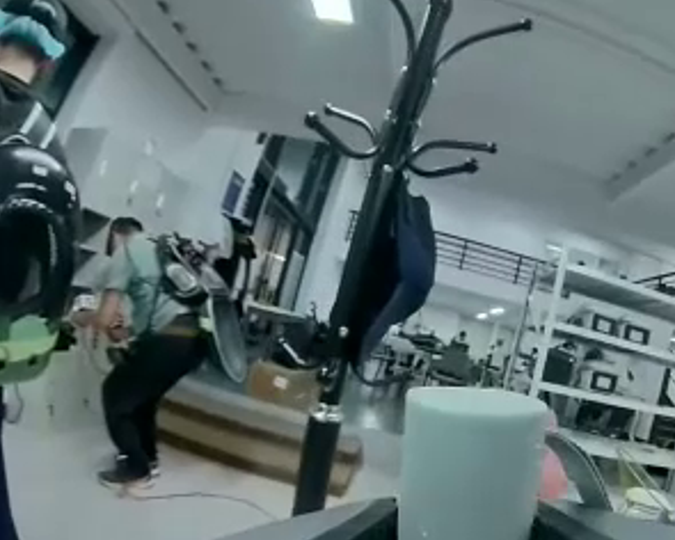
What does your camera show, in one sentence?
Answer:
A pale cylindrical object sits close to the camera in a room with a black coat rack, white shelves and two people wearing gear on their backs.
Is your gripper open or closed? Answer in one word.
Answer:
Open
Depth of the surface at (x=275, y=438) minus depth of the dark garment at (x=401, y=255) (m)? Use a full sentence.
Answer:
Behind the dark garment at (x=401, y=255), at a greater camera distance, sits the surface at (x=275, y=438), by 1.94 metres.
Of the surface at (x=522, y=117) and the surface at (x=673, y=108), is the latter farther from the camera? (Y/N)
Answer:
N
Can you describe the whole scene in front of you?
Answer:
I see a tilted view of a bright indoor workspace with white walls, a black coat rack holding something dark, and white shelves on the right. Two people wearing bulky gear on their backs are on the left, one of them leaning forward. A pale cup-like object is close to me at the bottom, between dark gripper parts.
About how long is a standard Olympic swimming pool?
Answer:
An Olympic swimming pool is 50 metres long.
